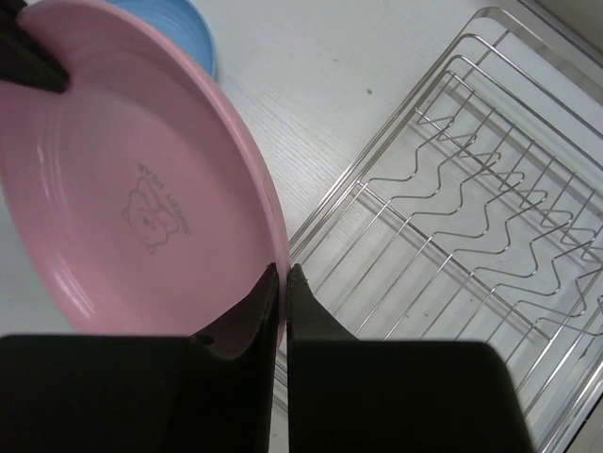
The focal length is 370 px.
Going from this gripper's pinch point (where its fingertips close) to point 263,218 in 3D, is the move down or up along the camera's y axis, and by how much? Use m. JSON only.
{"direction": "up", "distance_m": 0.022}

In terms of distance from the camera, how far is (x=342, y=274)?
16.49 inches

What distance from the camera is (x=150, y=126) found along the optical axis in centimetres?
17.6

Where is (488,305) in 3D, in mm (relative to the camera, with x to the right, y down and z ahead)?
(215, 84, 423)

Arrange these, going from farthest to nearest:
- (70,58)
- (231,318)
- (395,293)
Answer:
(395,293), (70,58), (231,318)

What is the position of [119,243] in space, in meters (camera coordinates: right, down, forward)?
(-0.108, 0.007, 0.216)

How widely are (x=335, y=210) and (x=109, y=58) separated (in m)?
0.295

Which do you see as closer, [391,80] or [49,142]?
[49,142]

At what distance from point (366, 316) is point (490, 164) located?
23.0 centimetres

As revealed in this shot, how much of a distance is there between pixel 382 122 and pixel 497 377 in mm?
434

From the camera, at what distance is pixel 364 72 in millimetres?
438

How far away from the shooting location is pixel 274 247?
13.9 cm

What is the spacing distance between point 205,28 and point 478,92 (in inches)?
12.84

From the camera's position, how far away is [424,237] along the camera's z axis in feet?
1.386

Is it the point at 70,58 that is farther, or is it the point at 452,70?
the point at 452,70

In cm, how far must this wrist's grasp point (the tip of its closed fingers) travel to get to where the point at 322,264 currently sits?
27.2

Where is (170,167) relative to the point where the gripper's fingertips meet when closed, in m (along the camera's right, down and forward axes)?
(-0.058, -0.048, 0.029)

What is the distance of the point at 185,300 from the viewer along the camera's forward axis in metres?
0.202

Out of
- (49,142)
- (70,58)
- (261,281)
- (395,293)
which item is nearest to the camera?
(261,281)

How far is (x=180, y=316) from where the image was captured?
208 mm

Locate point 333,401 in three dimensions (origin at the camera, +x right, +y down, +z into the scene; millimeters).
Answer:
(3, 14, 30)

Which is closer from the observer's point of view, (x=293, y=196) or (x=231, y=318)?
(x=231, y=318)

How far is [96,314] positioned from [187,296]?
75mm

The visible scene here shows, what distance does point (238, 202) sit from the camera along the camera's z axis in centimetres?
16.3

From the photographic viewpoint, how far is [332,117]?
432mm

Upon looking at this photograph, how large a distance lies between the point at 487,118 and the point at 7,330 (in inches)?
23.43

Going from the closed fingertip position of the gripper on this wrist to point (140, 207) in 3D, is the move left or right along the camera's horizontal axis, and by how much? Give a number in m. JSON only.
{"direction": "left", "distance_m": 0.080}
